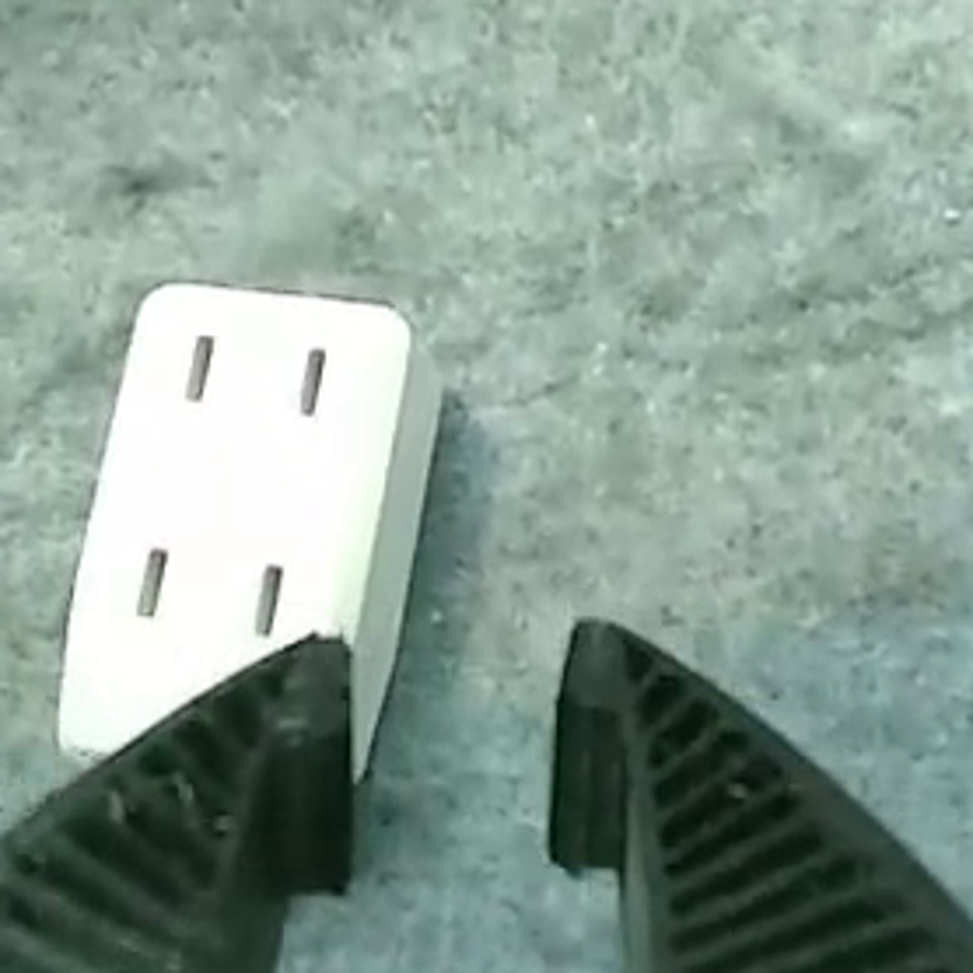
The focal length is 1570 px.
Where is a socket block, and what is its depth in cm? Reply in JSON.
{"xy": [236, 523], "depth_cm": 15.4}
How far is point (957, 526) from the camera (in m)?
0.171
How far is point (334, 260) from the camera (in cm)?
18.2
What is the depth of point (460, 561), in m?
0.173
